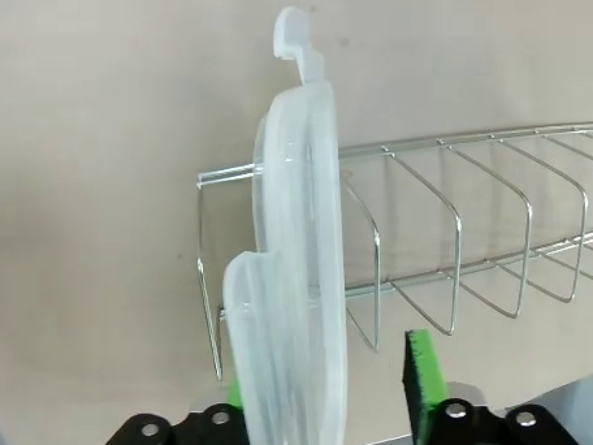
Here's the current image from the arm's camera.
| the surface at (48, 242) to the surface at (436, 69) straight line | 24.4 cm |
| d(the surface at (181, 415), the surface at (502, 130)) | 27.3 cm |
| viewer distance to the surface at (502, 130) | 25.6 cm |
